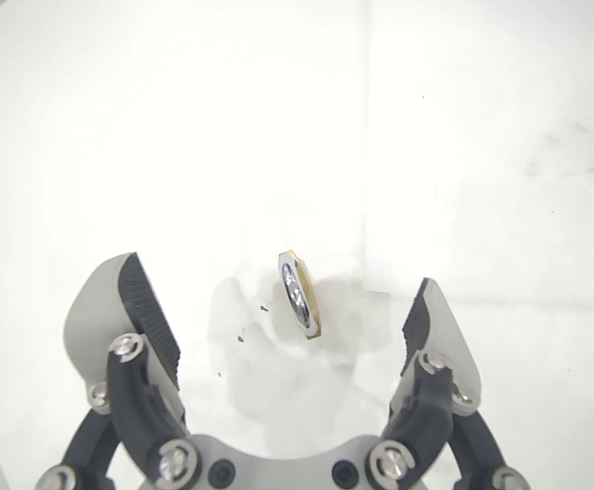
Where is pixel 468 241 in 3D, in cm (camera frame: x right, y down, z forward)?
(9.7, -0.2, 16.8)

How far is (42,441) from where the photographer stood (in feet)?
0.591

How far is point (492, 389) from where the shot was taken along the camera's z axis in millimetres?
157

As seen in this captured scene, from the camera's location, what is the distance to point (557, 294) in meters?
0.159

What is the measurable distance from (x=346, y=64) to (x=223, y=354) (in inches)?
7.66

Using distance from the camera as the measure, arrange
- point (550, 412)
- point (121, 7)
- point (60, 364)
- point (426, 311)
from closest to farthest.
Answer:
point (426, 311)
point (550, 412)
point (60, 364)
point (121, 7)

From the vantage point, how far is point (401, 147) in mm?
179

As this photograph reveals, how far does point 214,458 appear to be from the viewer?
2.24 inches

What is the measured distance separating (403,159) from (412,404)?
0.468 feet

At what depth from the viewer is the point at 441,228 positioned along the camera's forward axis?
0.558 ft

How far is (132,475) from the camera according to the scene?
0.171 meters

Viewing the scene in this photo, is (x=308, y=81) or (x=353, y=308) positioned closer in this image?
(x=353, y=308)

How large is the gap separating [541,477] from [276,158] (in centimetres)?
24.3

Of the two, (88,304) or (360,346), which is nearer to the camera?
(88,304)

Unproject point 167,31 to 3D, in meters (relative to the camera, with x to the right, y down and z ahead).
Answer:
(-0.090, -0.149, 0.208)

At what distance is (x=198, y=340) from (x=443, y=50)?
9.16 inches

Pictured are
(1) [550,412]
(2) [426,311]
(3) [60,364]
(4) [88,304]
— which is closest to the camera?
(4) [88,304]

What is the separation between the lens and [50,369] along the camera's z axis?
186 millimetres

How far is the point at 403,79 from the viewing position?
18.5 centimetres

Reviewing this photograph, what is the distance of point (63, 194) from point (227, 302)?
0.468 feet

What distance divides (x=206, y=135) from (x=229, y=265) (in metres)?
0.086

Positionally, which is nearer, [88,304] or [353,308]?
[88,304]

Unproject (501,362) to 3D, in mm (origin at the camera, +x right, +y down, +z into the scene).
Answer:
(115, 65, 158)
